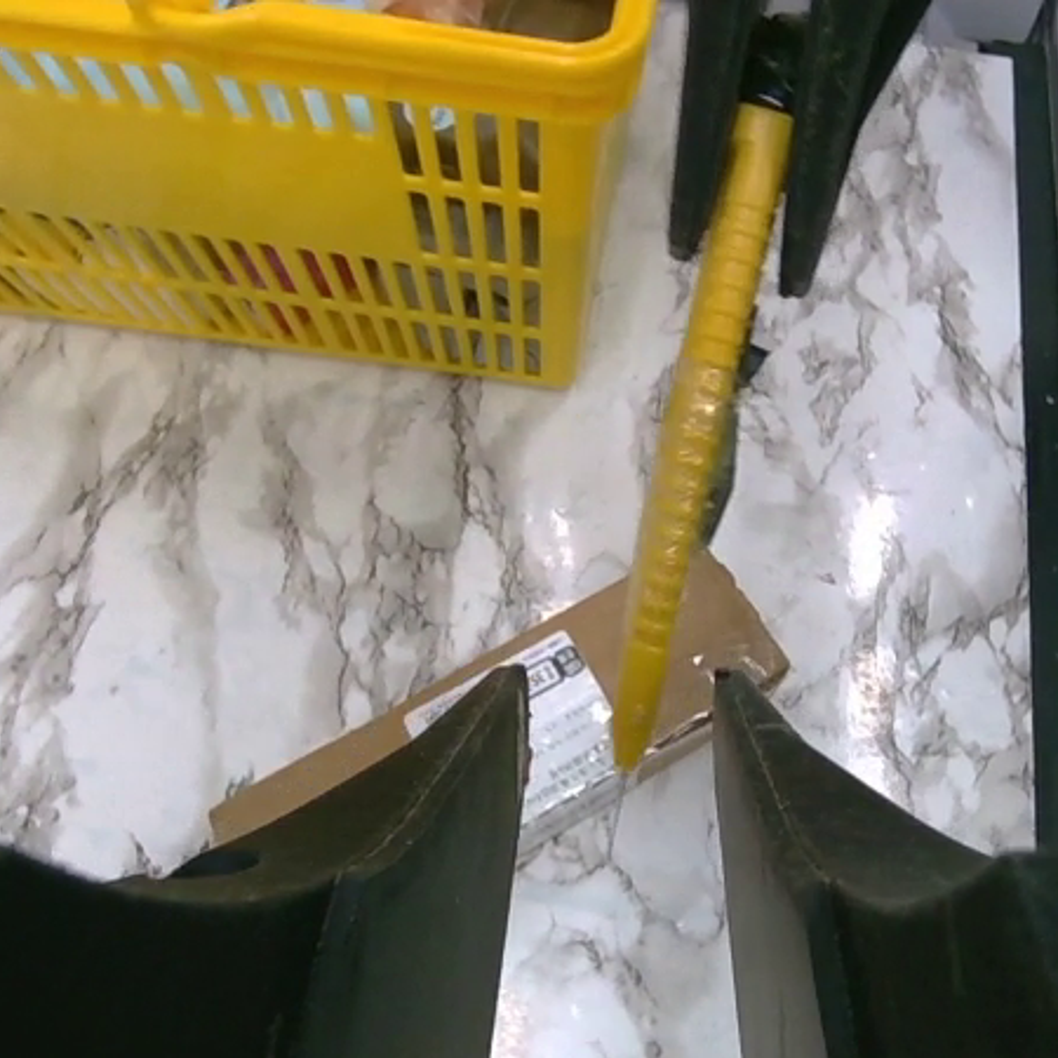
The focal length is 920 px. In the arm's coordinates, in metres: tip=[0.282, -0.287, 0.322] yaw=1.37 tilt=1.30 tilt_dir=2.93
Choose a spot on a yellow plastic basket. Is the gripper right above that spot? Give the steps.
Yellow plastic basket: at (252, 257)
Spot straight below the gripper: (618, 699)
Offset right in the picture ≈ -0.177 m
Offset up in the picture ≈ 0.266 m
Picture right, in the arm's axes = (cos(yaw), sin(yaw)) = (cos(1.37), sin(1.37)) = (0.199, 0.980)
Picture up, in the arm's axes = (-sin(yaw), cos(yaw)) = (-0.980, 0.199)
Move = offset right × picture right + offset up × picture up = -0.177 × (0.199, 0.980) + 0.266 × (-0.980, 0.199) = (-0.296, -0.121) m
Target = tip + move = (0.282, -0.287) + (-0.296, -0.121) = (-0.014, -0.408) m
Distance to move = √((-0.296)² + (-0.121)²) = 0.320 m
Lined up (within 0.02 m)? 0.320 ≥ 0.02, so no
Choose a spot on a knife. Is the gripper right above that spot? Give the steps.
Knife: at (694, 424)
Spot straight below the gripper: (618, 699)
Offset right in the picture ≈ 0.012 m
Offset up in the picture ≈ 0.036 m
Picture right, in the arm's axes = (cos(yaw), sin(yaw)) = (cos(1.37), sin(1.37)) = (0.199, 0.980)
Picture up, in the arm's axes = (-sin(yaw), cos(yaw)) = (-0.980, 0.199)
Move = offset right × picture right + offset up × picture up = 0.012 × (0.199, 0.980) + 0.036 × (-0.980, 0.199) = (-0.033, 0.019) m
Target = tip + move = (0.282, -0.287) + (-0.033, 0.019) = (0.249, -0.268) m
Distance to move = √((-0.033)² + 0.019²) = 0.038 m
Lined up (within 0.02 m)? 0.038 ≥ 0.02, so no
